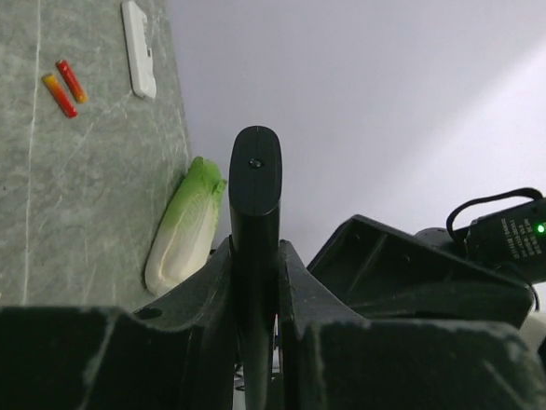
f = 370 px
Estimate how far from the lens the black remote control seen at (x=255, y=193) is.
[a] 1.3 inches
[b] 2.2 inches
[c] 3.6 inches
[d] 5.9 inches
[c] 3.6 inches
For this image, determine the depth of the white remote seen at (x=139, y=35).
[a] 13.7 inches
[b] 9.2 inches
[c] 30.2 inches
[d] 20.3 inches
[d] 20.3 inches
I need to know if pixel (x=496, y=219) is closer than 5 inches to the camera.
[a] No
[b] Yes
[a] No
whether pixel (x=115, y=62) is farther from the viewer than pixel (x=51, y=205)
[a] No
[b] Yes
[b] Yes
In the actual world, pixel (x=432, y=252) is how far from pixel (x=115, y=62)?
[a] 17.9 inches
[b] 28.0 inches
[a] 17.9 inches
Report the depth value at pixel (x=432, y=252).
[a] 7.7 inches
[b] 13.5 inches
[a] 7.7 inches
